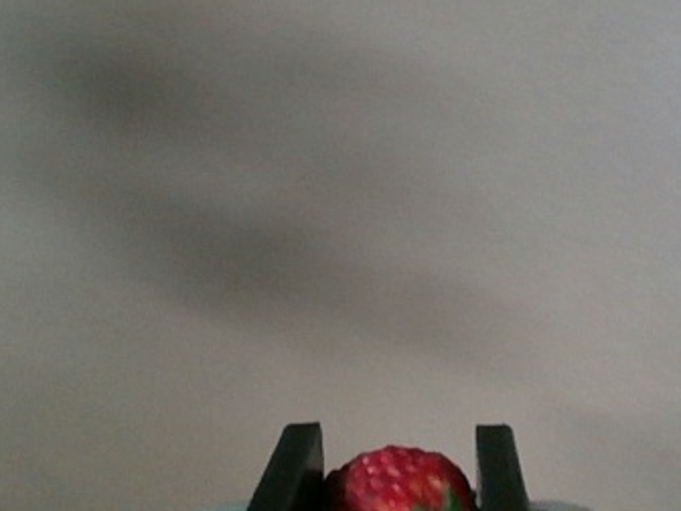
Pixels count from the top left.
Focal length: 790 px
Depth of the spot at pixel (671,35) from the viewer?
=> 9.4 in.
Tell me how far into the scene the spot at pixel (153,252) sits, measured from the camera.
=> 11.8 in.
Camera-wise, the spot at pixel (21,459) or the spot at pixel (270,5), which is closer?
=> The spot at pixel (270,5).
